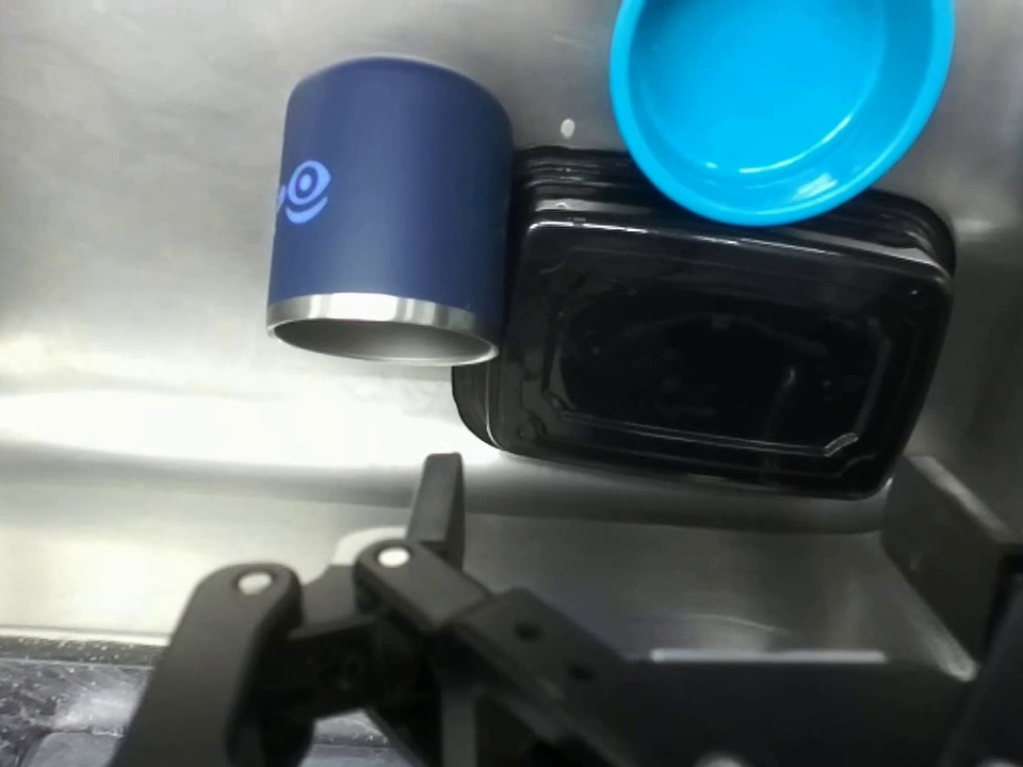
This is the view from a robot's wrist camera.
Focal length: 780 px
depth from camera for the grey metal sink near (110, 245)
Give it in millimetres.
356

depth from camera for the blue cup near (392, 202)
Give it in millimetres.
263

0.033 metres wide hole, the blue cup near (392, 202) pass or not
no

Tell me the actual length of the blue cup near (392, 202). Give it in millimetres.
121

